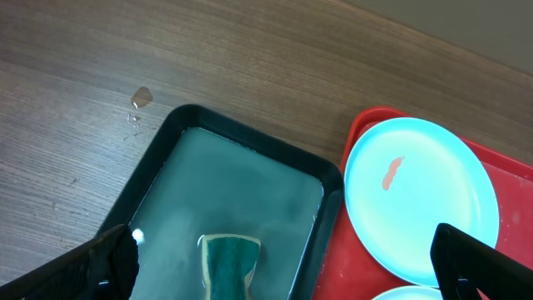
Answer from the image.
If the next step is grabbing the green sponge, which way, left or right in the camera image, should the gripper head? Left
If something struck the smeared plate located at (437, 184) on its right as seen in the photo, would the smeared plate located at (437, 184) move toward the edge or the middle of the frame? The middle
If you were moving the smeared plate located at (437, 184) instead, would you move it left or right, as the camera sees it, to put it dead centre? Left
